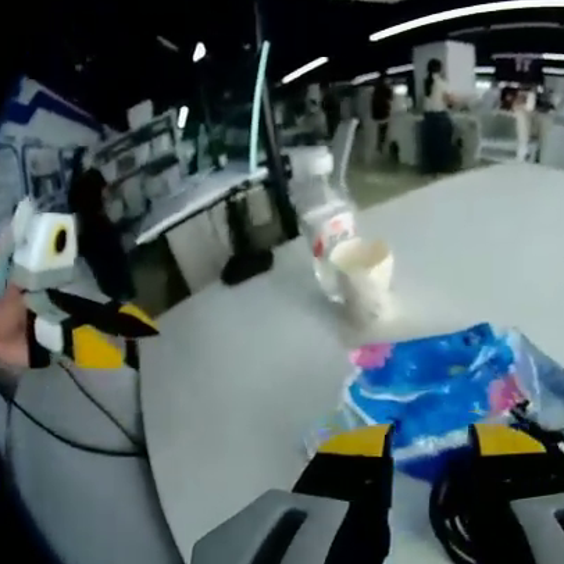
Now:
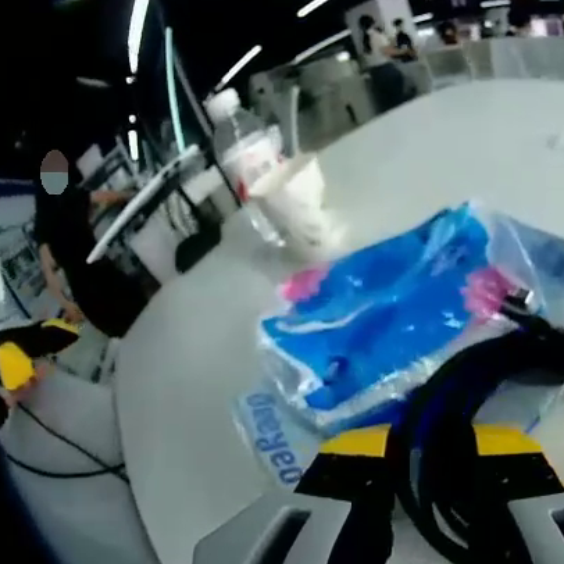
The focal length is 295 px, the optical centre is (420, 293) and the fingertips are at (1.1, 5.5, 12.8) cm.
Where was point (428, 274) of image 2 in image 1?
[470, 378]
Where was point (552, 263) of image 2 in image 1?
[551, 383]
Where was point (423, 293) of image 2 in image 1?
[462, 389]
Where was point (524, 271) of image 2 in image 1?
[531, 387]
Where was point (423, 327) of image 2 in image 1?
[458, 411]
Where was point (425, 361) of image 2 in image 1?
[456, 433]
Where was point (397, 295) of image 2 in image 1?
[447, 388]
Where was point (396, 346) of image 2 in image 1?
[438, 420]
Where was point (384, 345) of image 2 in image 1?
[430, 417]
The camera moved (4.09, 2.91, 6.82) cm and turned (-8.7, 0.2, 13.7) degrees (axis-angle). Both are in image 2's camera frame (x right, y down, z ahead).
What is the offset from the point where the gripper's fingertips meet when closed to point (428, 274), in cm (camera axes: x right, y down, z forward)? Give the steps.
Same point in image 1: (470, 378)
Lens distortion: too large to triangulate
Depth ~ 14.1 cm
Right of the camera = (x - centre x) * depth / focal length = (428 - 420) * 14.1 / 295 = 0.4 cm
Down from the camera = (y - centre y) * depth / focal length = (274 - 293) * 14.1 / 295 = -0.9 cm
Offset = (right, down, depth) - fingertips = (0.4, -0.9, 14.1) - (1.1, 5.5, 12.8) = (-0.7, -6.4, 1.3) cm
Would the fingertips close on that exact spot? no
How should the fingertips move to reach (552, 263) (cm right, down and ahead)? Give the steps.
Same point in image 1: (551, 383)
Lens distortion: too large to triangulate
Depth ~ 14.5 cm
Right of the camera ~ 7.0 cm
Down from the camera ~ -1.6 cm
Offset = (right, down, depth) - fingertips = (7.0, -1.6, 14.5) - (1.1, 5.5, 12.8) = (5.9, -7.1, 1.7) cm
Would the fingertips close on that exact spot? no
